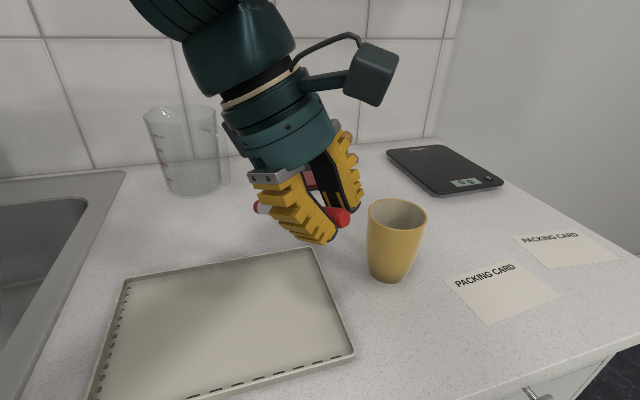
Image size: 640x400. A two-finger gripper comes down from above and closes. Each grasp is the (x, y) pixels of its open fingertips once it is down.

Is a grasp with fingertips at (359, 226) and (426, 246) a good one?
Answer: Yes

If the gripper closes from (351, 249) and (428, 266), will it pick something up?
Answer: No

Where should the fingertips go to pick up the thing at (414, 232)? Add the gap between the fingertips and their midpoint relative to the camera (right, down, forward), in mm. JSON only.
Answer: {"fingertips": [[358, 225], [429, 240]], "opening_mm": 90, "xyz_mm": [94, 42, 397]}

